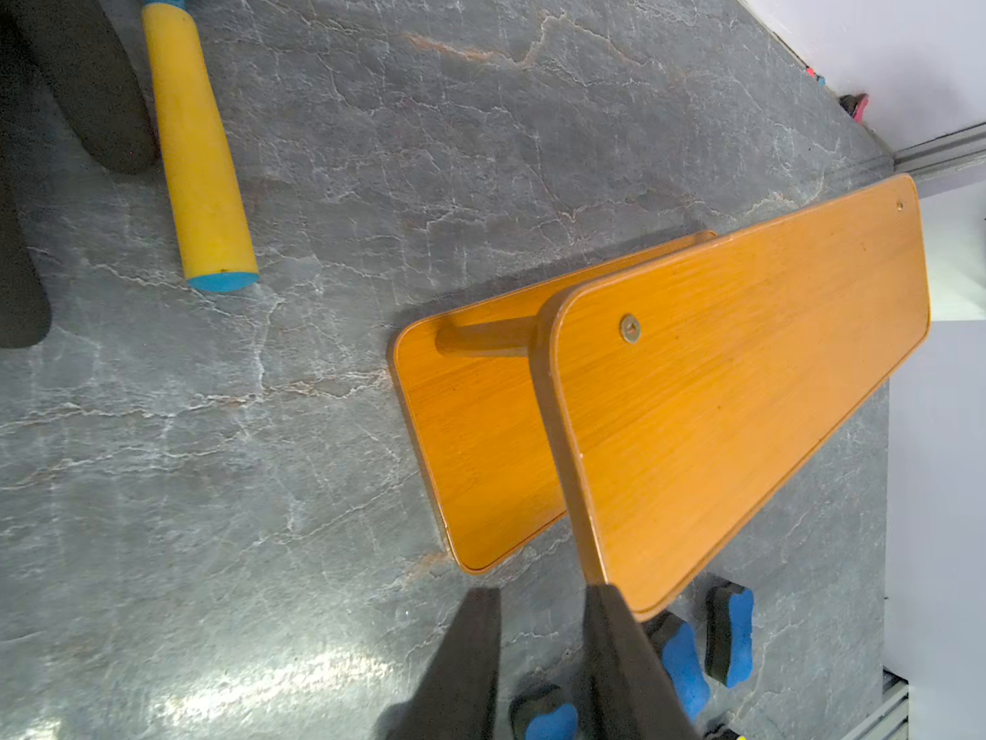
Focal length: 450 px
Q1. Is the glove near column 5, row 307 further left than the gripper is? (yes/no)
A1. Yes

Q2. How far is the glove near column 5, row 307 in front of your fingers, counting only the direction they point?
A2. 7.4 cm

